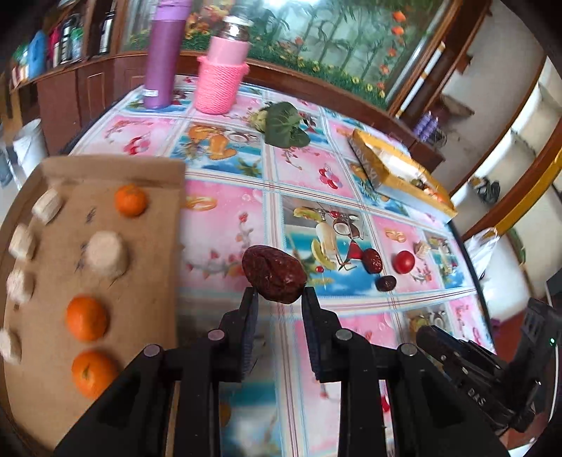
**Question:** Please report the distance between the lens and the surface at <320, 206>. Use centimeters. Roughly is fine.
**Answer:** Approximately 27 centimeters.

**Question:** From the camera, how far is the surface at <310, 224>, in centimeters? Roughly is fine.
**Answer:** Approximately 25 centimeters.

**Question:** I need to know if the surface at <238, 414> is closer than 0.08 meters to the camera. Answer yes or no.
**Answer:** No.

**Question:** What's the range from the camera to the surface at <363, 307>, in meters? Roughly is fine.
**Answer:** Approximately 0.21 meters.

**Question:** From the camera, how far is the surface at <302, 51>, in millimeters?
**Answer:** Approximately 890 millimeters.

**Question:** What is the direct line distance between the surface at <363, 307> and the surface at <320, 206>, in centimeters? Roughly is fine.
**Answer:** Approximately 14 centimeters.

